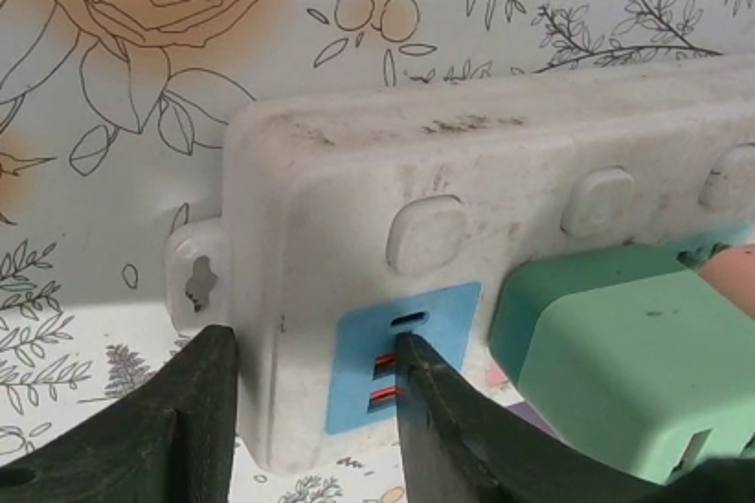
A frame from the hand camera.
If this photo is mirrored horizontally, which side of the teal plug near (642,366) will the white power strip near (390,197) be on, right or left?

right

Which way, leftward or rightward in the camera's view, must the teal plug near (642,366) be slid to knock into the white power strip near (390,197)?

leftward

